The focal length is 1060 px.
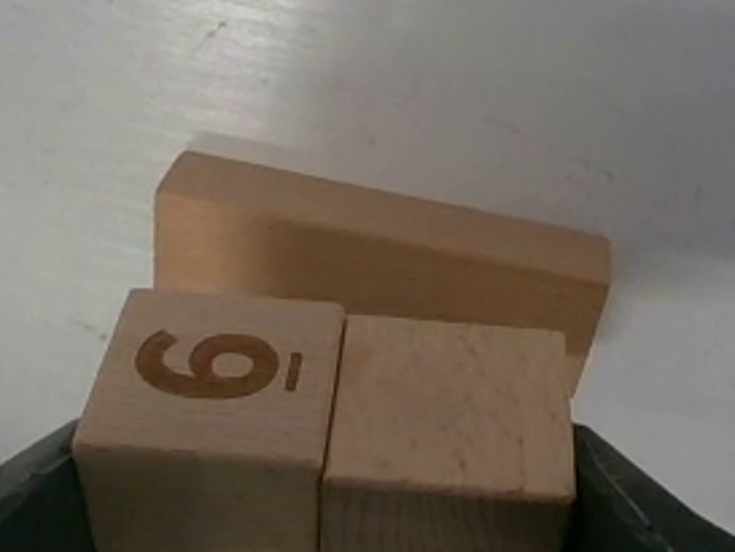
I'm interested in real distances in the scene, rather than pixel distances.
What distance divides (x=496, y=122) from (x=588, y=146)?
0.049 ft

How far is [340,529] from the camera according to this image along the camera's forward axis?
0.128 meters

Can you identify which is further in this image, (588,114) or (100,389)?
(588,114)

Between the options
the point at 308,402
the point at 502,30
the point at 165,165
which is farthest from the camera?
the point at 165,165

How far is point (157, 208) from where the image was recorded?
0.575 ft

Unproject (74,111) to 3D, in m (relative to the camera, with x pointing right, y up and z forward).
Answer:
(-0.050, 0.028, 0.182)

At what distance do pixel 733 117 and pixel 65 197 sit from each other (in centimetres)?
11.5

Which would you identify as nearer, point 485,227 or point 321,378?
point 321,378

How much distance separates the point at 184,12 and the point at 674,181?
8.2 centimetres

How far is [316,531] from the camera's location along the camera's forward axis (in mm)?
130

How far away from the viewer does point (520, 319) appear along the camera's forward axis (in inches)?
6.83

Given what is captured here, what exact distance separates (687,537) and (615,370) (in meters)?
0.094

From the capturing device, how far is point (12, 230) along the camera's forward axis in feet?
0.653

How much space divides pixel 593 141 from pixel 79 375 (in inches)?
4.51

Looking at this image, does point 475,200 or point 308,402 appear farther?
point 475,200

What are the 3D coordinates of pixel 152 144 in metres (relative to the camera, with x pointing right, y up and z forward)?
(-0.037, 0.023, 0.183)

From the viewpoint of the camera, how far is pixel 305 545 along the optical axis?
0.131 meters

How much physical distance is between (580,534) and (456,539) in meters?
0.015

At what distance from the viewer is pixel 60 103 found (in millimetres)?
182

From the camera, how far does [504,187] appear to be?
0.176 meters

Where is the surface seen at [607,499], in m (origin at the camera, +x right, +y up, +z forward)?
(0.026, -0.024, 0.113)

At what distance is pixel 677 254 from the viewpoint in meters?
0.177

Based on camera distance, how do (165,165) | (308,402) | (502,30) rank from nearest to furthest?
(308,402), (502,30), (165,165)
